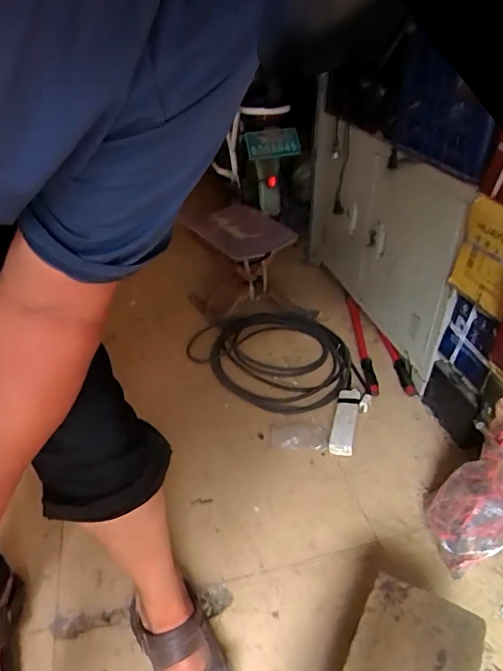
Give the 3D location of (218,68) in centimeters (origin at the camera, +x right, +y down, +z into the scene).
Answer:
(-1.6, -12.4, 22.0)

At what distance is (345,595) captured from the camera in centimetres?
83.6

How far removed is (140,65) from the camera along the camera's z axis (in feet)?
0.666

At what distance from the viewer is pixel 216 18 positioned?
8.05 inches

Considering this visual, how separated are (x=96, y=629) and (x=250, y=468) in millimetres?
415

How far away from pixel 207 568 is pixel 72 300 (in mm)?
688

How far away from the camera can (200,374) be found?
1337mm

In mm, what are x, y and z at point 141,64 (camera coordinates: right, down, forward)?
(-47, -116, 203)

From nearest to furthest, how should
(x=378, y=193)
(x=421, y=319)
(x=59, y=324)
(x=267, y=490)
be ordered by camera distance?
1. (x=59, y=324)
2. (x=267, y=490)
3. (x=421, y=319)
4. (x=378, y=193)

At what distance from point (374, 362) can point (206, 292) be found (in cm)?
60.1

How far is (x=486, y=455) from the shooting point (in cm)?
88.5

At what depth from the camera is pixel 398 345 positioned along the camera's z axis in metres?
1.255

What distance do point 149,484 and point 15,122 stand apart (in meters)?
0.417

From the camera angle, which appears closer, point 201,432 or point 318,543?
point 318,543

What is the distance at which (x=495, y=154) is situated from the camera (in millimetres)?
882

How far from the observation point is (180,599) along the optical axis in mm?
718

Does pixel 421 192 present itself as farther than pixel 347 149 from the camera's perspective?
No

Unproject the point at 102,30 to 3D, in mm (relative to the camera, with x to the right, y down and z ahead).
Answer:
(-58, -119, 185)

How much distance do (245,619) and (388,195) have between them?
1.013m

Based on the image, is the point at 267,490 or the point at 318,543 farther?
the point at 267,490

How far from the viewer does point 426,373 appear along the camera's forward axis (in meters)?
1.157

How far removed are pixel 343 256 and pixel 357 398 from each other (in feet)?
1.635

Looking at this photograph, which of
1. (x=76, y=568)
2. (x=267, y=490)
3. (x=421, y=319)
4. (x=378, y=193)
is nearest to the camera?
(x=76, y=568)
